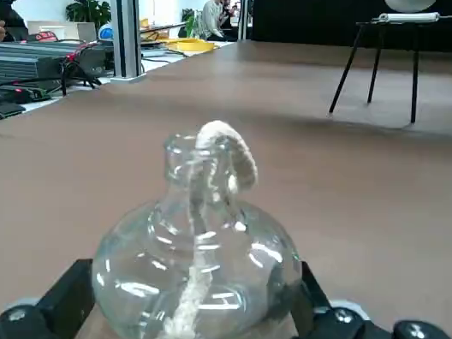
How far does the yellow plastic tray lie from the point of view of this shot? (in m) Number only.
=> 1.299
